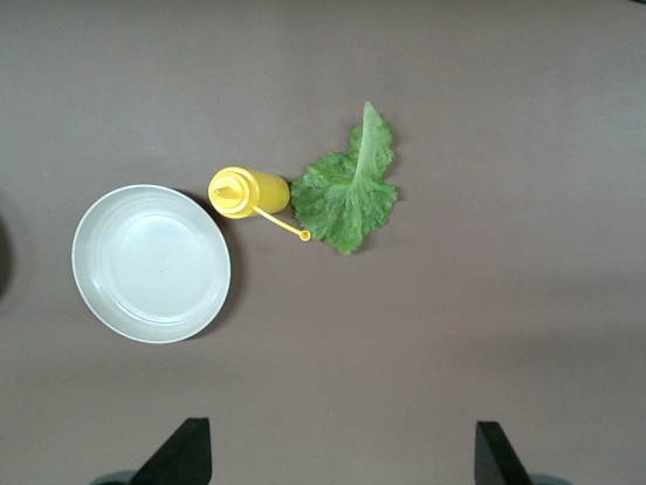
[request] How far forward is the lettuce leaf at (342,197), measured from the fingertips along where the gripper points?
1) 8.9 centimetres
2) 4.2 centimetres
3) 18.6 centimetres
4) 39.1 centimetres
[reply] 4)
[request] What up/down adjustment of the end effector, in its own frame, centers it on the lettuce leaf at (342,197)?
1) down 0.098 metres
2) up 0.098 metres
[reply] 2)
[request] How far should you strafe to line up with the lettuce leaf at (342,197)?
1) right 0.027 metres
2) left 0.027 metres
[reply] 2)
